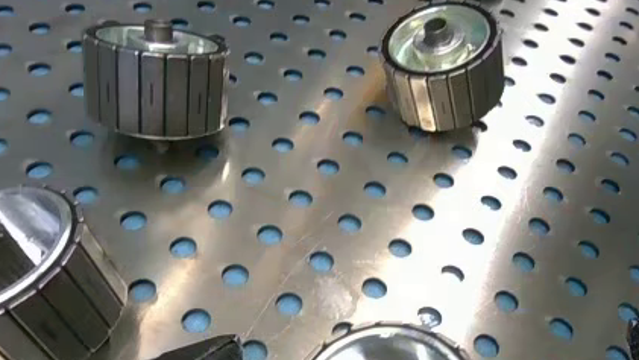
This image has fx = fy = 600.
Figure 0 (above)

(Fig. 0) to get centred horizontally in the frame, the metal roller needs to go right.
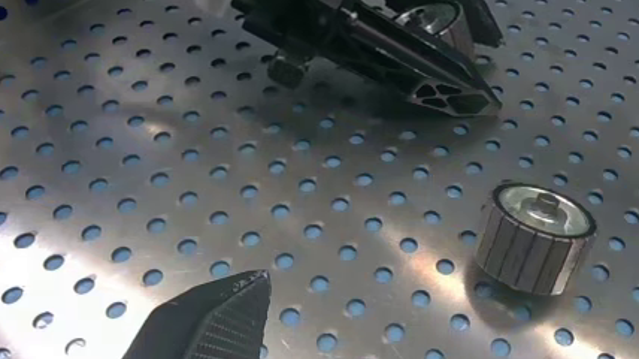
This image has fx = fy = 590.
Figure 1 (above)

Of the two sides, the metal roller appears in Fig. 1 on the right.
